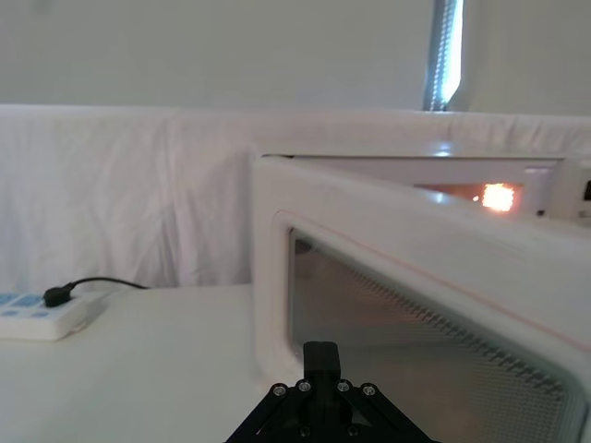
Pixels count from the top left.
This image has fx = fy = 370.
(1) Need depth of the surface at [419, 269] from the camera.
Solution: That's 0.198 meters.
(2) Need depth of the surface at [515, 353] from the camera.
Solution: That's 0.163 meters.
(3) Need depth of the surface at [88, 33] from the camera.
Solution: That's 0.754 meters.
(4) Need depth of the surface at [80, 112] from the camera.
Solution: That's 0.608 meters.
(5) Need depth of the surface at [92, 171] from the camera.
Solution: That's 0.627 meters.
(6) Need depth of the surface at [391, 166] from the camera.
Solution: That's 0.360 meters.
